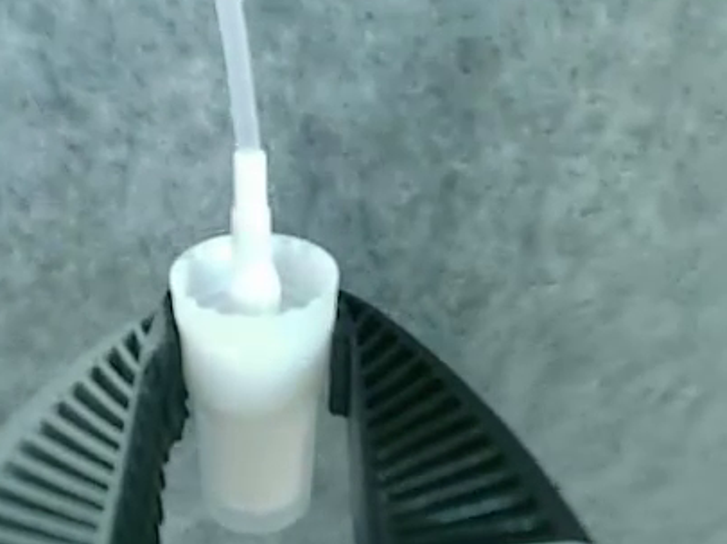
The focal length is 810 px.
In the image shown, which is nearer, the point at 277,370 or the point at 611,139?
the point at 277,370

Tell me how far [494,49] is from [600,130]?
29 millimetres

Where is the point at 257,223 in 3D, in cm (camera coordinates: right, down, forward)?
(-1.6, -0.7, 12.1)

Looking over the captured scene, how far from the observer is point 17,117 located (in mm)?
128

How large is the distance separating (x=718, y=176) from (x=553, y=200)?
3.8 centimetres

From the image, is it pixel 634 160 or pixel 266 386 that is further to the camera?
pixel 634 160

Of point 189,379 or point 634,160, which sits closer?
point 189,379

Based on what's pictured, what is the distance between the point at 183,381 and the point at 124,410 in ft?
0.068

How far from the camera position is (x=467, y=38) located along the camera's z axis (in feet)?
0.485

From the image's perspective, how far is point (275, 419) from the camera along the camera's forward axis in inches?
4.86

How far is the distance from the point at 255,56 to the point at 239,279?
4.1 centimetres

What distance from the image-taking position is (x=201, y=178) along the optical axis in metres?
0.141

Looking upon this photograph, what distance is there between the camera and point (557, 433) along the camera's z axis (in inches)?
7.54

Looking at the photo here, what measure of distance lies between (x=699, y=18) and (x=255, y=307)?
0.344 feet

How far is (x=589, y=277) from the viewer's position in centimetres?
17.7

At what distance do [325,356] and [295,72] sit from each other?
5.1cm

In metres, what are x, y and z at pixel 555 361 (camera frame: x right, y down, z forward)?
(0.042, 0.020, 0.183)

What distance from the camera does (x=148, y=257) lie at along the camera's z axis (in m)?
0.143

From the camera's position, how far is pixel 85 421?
0.100 meters

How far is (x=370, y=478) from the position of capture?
9.6 centimetres

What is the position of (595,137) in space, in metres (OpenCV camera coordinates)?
(0.046, -0.027, 0.164)
